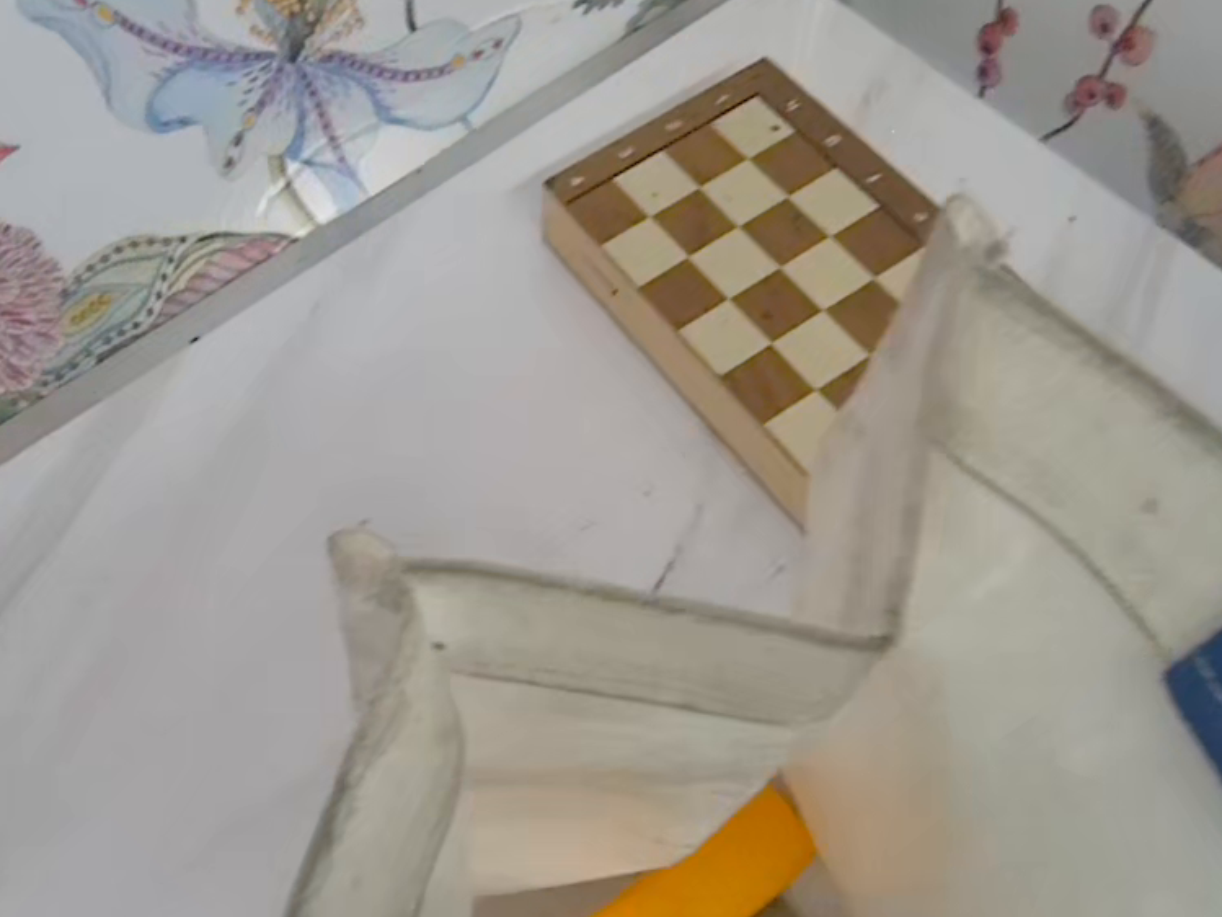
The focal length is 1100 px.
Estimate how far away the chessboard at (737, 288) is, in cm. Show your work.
Actual span: about 12.8 cm
Opposite edges: (655, 364), (881, 159)
Span in the image = sqrt((881 - 655)^2 + (364 - 159)^2) = 305 px
Depth = focal length * actual span / span in the image = 1100 * 12.8 / 305 = 46.2 cm
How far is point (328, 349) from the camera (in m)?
0.470
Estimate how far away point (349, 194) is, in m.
0.529
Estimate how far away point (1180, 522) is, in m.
0.164
